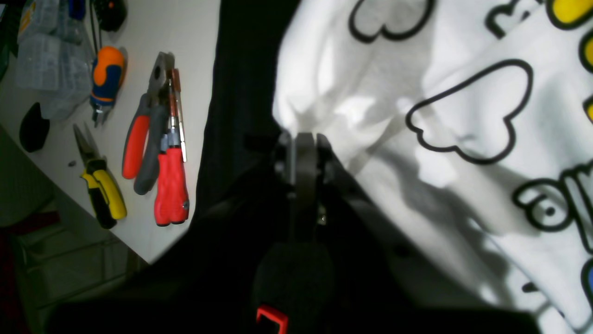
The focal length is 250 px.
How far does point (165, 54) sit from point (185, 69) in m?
0.028

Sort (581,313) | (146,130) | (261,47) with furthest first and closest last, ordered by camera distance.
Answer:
(146,130), (261,47), (581,313)

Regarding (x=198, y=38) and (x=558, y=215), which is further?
(x=198, y=38)

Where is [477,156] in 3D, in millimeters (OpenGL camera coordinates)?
(95, 7, -135)

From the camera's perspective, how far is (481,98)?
0.132 metres

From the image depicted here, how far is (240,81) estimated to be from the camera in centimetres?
22.1

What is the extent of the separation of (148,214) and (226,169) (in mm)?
170

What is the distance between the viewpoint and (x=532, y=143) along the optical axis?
0.123 m

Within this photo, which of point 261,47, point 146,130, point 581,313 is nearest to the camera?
point 581,313

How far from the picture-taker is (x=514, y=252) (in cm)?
12.8

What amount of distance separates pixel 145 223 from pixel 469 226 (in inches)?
14.25

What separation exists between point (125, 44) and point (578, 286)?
0.477m

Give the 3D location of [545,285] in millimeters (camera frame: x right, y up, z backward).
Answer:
(122, -57, -123)

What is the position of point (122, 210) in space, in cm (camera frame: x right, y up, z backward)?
(-25.3, -5.7, -35.2)

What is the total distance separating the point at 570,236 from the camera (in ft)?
0.387

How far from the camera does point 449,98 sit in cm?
14.0

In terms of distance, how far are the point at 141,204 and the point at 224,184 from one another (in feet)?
0.568

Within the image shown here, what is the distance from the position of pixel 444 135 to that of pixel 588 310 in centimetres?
10.6

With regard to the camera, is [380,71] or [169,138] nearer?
[380,71]

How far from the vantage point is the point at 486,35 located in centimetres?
13.0

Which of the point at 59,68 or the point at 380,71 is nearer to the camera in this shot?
the point at 380,71

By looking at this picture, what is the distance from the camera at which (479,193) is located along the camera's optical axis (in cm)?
13.4

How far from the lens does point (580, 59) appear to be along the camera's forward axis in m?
0.110
